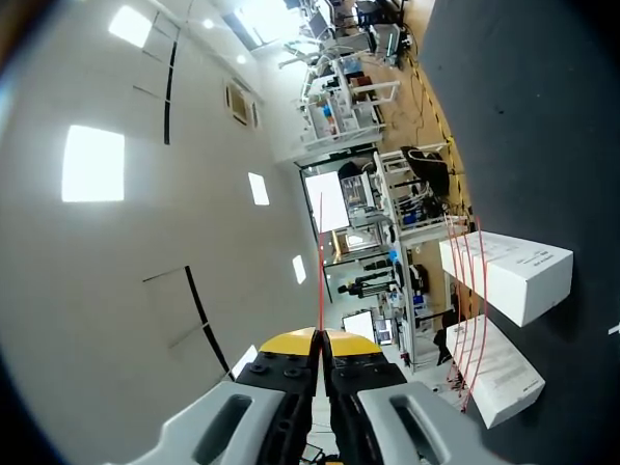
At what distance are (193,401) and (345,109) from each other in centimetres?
516.5

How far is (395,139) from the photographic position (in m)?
3.467

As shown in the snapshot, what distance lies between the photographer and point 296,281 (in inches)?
181.54

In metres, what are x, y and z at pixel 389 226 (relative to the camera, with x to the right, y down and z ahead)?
(0.701, -0.052, 1.837)

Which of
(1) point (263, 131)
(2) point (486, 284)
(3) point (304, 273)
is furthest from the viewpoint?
(3) point (304, 273)

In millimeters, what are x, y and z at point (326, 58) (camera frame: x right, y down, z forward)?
(159, -2004, 1929)

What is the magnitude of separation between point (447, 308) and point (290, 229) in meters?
3.674

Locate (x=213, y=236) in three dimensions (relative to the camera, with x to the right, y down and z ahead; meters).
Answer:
(-1.121, 0.039, 2.368)

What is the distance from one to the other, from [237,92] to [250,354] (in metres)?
4.392

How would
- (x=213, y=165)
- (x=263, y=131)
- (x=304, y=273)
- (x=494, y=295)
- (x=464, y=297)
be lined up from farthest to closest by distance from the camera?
(x=304, y=273) > (x=263, y=131) > (x=213, y=165) > (x=464, y=297) > (x=494, y=295)

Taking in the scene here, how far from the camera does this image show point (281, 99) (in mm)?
4430

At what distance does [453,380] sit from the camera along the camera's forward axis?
1935 mm

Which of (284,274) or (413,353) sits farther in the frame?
(284,274)

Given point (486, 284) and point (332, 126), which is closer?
point (486, 284)

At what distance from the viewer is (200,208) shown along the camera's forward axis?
7.333 ft

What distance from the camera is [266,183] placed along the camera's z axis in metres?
4.185

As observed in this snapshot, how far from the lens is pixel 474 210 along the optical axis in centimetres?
39.0

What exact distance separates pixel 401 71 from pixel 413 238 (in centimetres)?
207.0

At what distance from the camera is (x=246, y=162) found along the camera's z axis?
11.593 ft

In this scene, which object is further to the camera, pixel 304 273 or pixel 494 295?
pixel 304 273

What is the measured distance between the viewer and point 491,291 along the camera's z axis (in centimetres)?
21.2

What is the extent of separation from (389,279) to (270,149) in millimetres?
3943

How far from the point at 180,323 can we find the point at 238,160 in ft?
8.474
